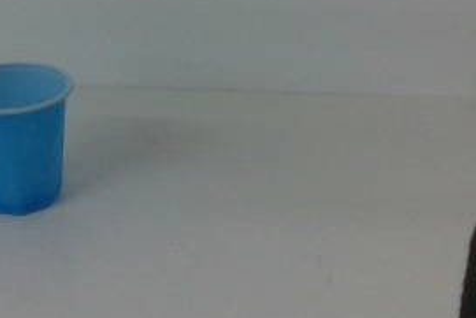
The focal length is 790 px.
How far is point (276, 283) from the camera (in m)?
0.426
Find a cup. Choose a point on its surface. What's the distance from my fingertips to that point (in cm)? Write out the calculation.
Where the fingertips would meet: pixel (218, 283), depth ≈ 11.9 cm
Cup: pixel (11, 93), depth ≈ 50.9 cm
Ahead = object depth - fingertip depth = 50.9 - 11.9 = 39.0 cm
Right of the fingertips ≈ -10.9 cm
Down from the fingertips ≈ -1.6 cm
Distance = √(ahead² + right² + down²) = √(39.0² + (-10.9)² + (-1.6)²) = 40.5 cm
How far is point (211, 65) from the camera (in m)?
0.656
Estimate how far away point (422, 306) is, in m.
0.411
